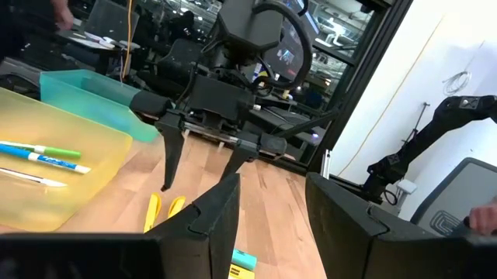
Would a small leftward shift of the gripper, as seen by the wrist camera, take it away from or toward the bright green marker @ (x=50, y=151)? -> toward
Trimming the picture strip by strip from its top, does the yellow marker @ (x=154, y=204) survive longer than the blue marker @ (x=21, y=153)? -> yes
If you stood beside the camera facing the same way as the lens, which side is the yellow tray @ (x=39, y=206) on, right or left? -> left
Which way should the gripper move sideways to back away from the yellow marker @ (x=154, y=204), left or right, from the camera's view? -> right
